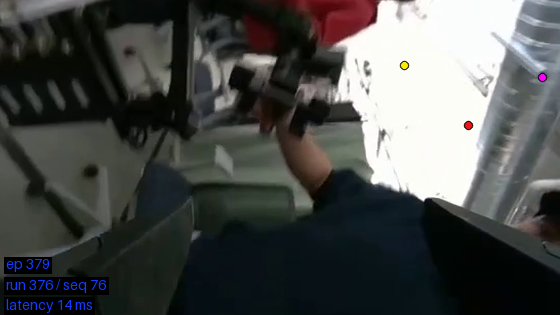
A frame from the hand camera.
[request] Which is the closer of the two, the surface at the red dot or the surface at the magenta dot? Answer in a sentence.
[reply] Comparing how far the surface at the red dot and the surface at the magenta dot are from the camera, the nearer is the surface at the magenta dot.
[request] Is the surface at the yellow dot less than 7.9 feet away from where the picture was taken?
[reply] no
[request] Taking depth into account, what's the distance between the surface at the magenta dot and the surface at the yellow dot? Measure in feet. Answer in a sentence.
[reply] The straight-line distance between the surface at the magenta dot and the surface at the yellow dot is 6.7 feet.
